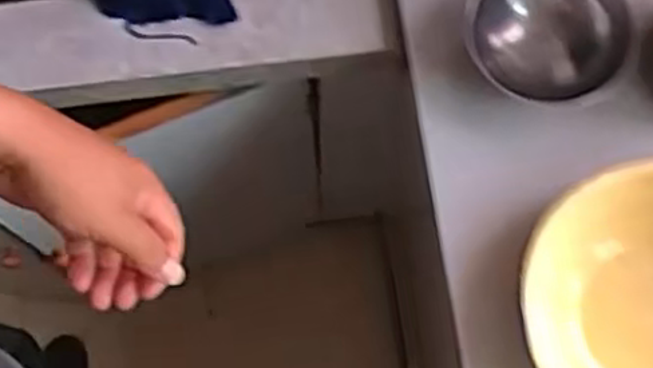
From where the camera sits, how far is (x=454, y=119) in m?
0.780

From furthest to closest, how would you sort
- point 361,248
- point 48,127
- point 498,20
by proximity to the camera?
point 361,248 → point 498,20 → point 48,127

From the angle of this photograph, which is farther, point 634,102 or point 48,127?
point 634,102

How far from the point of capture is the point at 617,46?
735 millimetres

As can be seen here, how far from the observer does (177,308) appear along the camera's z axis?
149.2 centimetres

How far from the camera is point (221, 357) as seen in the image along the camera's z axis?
1.502 meters

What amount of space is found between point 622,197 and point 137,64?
44.3 cm

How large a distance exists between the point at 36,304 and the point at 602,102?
1.047m

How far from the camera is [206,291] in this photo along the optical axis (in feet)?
4.867

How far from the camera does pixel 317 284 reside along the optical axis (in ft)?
4.796

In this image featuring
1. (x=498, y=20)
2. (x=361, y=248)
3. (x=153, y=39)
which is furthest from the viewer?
(x=361, y=248)

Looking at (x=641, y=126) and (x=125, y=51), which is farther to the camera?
(x=125, y=51)

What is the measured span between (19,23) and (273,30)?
0.245m

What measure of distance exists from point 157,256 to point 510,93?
0.356 m

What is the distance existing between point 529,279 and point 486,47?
0.631 feet

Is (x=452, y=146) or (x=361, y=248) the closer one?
(x=452, y=146)

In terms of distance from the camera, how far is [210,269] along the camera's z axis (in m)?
1.472

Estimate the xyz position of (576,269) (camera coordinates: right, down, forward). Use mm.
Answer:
(188, 65, 705)

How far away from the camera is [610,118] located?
2.455ft

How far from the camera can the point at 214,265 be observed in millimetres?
1470

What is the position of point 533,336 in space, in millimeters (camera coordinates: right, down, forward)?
(155, 115, 701)

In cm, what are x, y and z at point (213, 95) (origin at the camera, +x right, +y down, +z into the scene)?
(-11.4, -8.9, 91.8)

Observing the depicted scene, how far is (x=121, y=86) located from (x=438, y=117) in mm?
303
